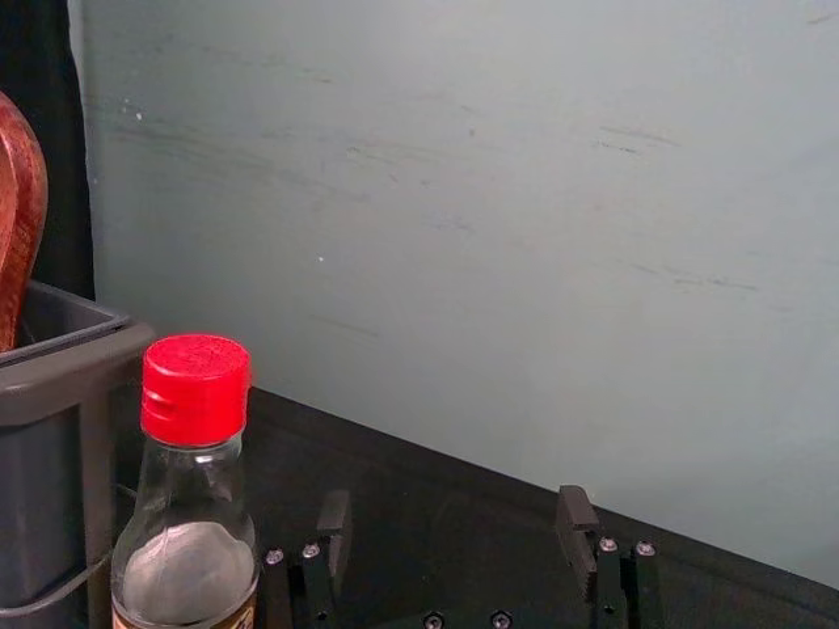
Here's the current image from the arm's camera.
Input: In this picture, how far from the camera is the red cap at (197, 374)? Use centimeters. Number only.
Output: 14
Input: From the red cap at (197, 374), how far is the wooden spoon at (21, 160)? Use centimeters. Number only.
Output: 10
Input: How far is the wooden spoon at (21, 160) from me, looking through this camera? Use centimeters. Number only.
Output: 17
Input: How wide must the gripper open to fit around the red cap at (197, 374)? Use centimeters. Number only.
Output: 3
